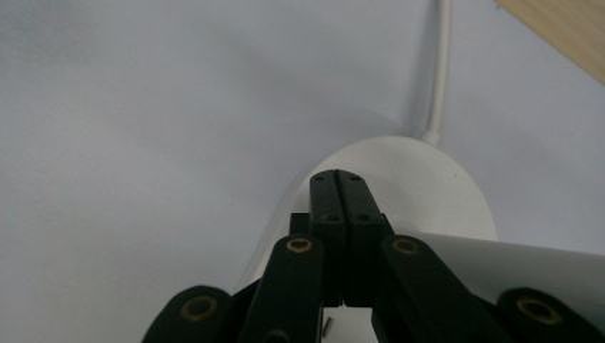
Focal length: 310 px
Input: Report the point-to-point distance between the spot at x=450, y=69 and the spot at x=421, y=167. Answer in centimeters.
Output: 7.5 cm.
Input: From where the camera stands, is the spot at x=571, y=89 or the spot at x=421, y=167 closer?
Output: The spot at x=421, y=167.
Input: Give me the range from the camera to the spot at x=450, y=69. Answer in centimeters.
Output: 17.7 cm.
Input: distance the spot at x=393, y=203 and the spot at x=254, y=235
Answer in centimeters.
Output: 6.4 cm.
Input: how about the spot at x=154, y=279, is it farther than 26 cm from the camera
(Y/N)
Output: N.
